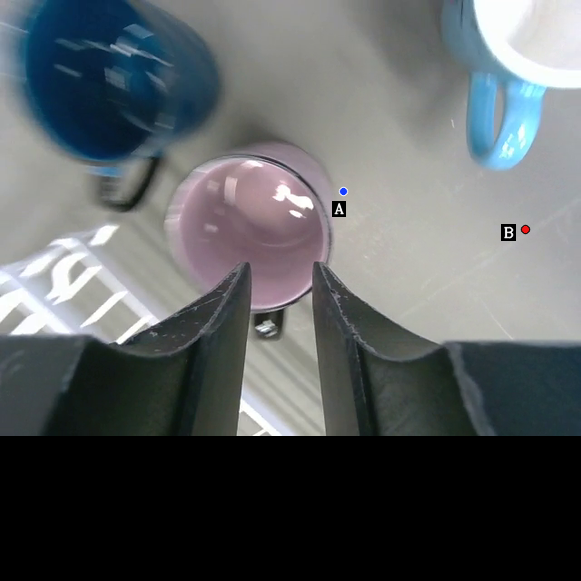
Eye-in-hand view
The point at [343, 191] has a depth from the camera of 0.260 m.
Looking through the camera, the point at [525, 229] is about 0.251 m away.
